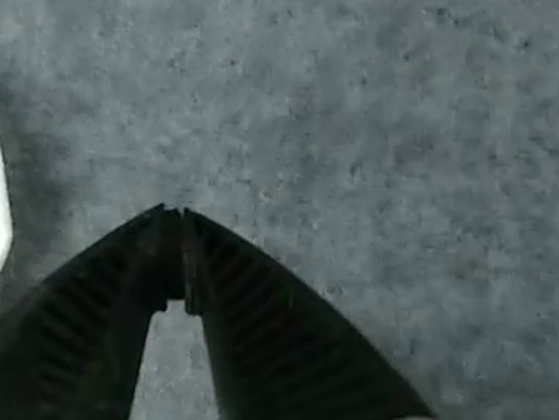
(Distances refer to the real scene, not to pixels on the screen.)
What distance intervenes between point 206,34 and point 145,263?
0.07 meters

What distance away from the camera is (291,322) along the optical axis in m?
0.10

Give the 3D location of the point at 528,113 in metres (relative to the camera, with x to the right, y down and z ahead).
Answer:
(0.066, -0.026, 0.187)

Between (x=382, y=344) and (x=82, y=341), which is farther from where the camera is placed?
(x=382, y=344)

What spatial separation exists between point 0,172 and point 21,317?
0.06 metres

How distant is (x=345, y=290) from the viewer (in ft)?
0.59

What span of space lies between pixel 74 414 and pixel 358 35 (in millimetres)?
123

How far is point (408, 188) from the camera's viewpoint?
0.18 m

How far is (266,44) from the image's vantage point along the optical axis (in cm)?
16.8

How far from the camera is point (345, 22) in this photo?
172 mm

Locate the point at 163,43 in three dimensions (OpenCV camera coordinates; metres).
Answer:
(-0.029, -0.041, 0.162)

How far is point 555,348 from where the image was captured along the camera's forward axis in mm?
198

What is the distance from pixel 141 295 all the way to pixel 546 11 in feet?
0.44

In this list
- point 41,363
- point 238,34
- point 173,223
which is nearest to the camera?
point 41,363

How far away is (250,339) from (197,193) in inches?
2.88

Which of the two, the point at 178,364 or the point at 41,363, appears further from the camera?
the point at 178,364

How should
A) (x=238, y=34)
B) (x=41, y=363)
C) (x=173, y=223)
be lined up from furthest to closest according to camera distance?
1. (x=238, y=34)
2. (x=173, y=223)
3. (x=41, y=363)

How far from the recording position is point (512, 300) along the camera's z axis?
192 mm

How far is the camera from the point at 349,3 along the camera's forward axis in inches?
6.76

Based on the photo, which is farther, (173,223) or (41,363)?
(173,223)

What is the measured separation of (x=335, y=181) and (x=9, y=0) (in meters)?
0.09

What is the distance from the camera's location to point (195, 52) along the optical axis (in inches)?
6.45

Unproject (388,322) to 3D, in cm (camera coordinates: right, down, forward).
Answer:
(2.8, 2.9, 18.5)
